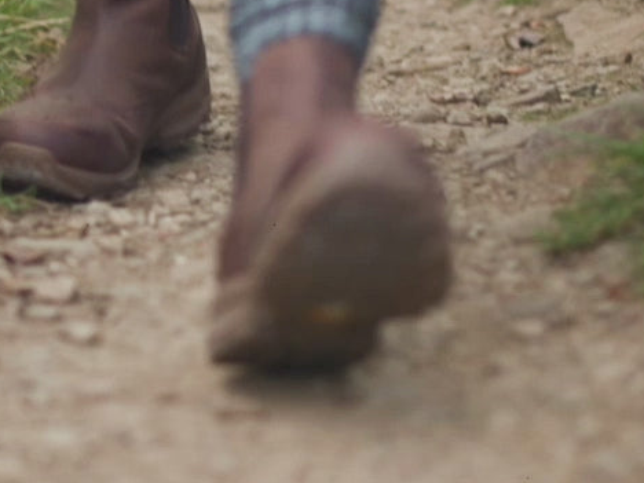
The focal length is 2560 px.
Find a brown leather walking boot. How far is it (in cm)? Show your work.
Location: (322, 220)
Opposite edges: (317, 368), (332, 43)
Span in pixels = √((332 - 317)² + (368 - 43)²) = 325 px
Actual span ≈ 17.9 cm
Depth = focal length · actual span / span in pixels = 2560 · 17.9 / 325 = 141.0 cm
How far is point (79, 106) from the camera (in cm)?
181.5
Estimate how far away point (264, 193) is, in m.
1.442
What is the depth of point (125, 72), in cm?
183.4
